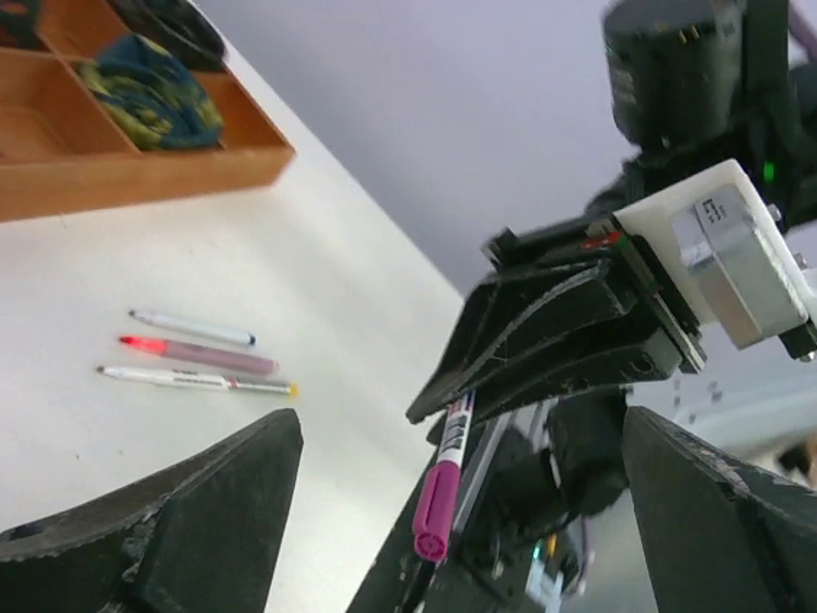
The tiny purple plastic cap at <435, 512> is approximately 13 mm in width.
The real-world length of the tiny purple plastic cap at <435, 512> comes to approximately 36 mm.
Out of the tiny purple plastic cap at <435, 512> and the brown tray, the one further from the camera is the brown tray.
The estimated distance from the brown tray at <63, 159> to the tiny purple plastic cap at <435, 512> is 310 mm.
